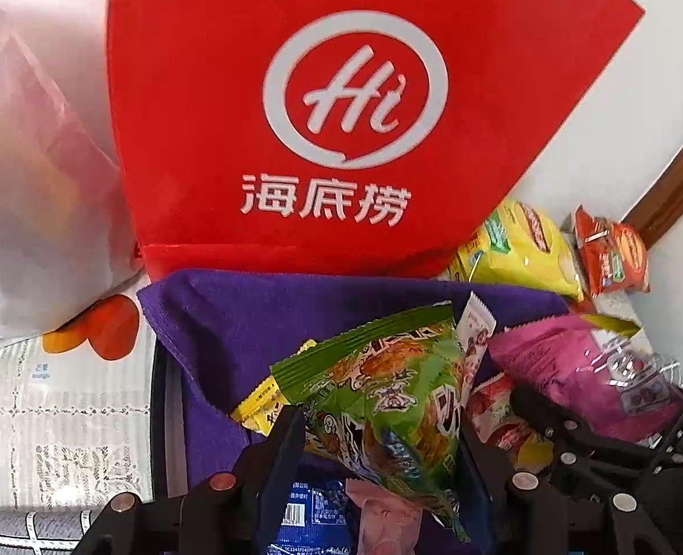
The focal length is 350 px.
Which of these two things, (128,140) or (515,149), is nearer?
(128,140)

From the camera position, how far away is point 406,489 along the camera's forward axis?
0.087 meters

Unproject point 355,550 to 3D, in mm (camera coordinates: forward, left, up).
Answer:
(143, -4, -141)

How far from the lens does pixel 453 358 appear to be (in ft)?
0.327

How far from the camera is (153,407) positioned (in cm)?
15.5

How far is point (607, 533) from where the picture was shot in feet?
0.146

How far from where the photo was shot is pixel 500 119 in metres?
0.157

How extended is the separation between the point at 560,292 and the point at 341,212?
267mm

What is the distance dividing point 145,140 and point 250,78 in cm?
5.7

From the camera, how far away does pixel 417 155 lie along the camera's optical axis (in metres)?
0.176

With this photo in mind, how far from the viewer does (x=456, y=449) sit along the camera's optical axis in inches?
3.36

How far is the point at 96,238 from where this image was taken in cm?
18.4

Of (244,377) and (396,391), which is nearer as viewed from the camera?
(396,391)

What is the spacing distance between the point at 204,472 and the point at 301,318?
115 millimetres

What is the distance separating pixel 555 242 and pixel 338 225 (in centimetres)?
27.0

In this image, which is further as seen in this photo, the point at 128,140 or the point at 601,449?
the point at 128,140

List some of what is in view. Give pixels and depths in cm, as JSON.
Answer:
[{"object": "red paper bag", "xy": [356, 117], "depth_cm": 15.4}, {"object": "pale pink wrapped sweet", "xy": [385, 545], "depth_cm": 13.4}, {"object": "blue packet", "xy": [311, 517], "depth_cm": 14.8}, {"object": "green snack packet", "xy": [391, 385], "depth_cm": 9.1}]

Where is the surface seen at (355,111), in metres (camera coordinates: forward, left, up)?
(0.152, -0.005, 0.078)
